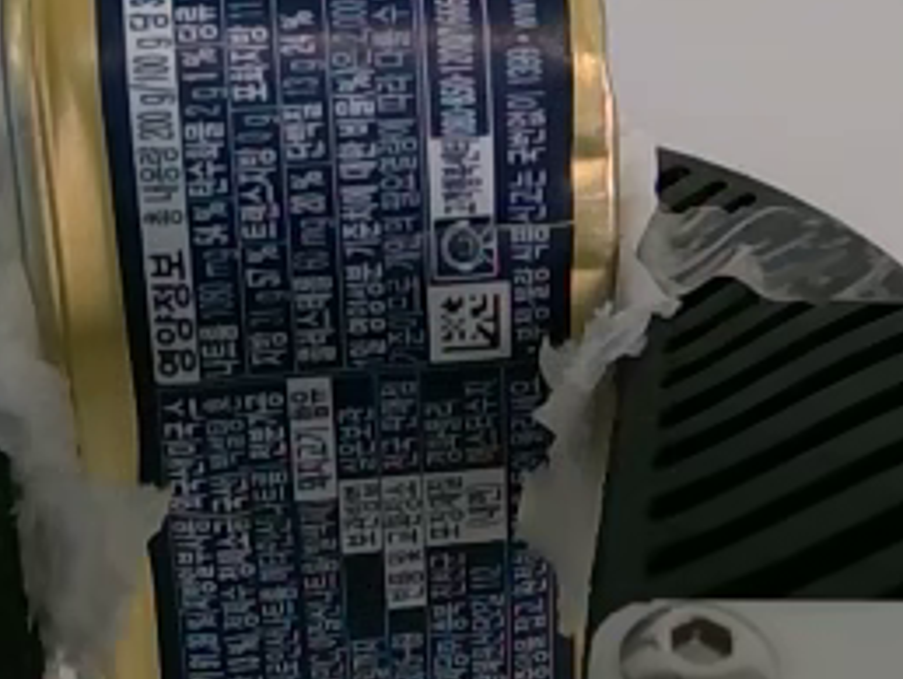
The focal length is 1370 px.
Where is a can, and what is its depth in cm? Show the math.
Position in the image: (316, 113)
Opposite edges: (68, 374), (567, 333)
Apparent span = √((567 - 68)² + (374 - 333)²) = 501 px
Real span ≈ 4.0 cm
Distance from the camera = focal length × real span / apparent span = 1370 × 4.0 / 501 = 10.9 cm
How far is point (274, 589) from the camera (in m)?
0.11
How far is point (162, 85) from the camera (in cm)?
10.3
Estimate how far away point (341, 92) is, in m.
0.10
